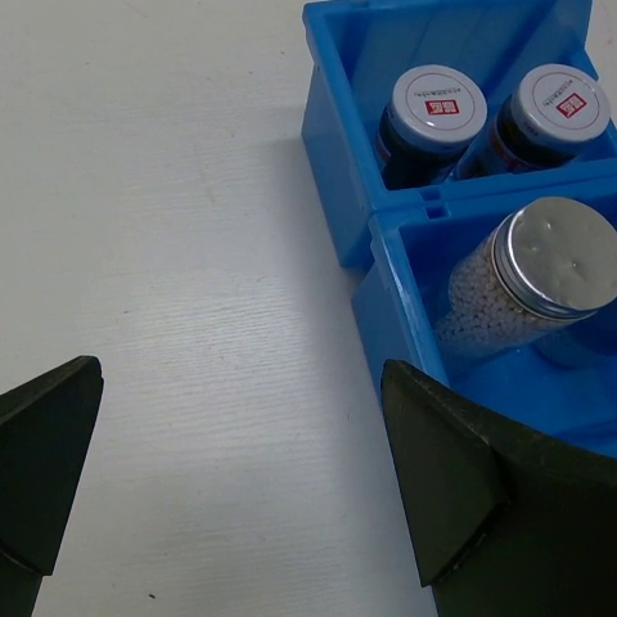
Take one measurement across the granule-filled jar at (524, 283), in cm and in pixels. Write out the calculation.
Physical size ≈ 5.8 cm
Edge pixels: (498, 225), (546, 332)
Apparent size = sqrt((546 - 498)^2 + (332 - 225)^2) = 117 px
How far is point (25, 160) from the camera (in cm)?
39.3
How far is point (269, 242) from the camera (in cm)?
38.5
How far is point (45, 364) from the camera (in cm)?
34.5
